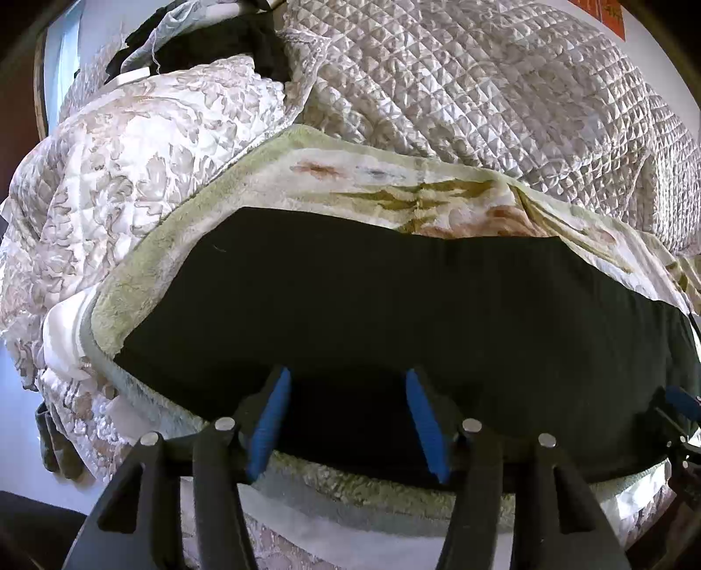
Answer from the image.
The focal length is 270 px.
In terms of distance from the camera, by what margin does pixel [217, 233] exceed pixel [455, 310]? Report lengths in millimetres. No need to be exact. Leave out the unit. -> 29
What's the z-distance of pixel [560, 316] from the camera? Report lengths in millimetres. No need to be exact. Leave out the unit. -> 157
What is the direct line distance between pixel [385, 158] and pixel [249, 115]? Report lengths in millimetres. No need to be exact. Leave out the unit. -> 222
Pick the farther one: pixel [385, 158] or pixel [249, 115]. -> pixel [385, 158]
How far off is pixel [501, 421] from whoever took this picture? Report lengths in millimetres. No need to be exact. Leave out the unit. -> 111
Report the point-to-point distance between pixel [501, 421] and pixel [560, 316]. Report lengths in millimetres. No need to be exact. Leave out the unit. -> 107
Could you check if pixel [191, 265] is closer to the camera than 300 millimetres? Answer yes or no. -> Yes
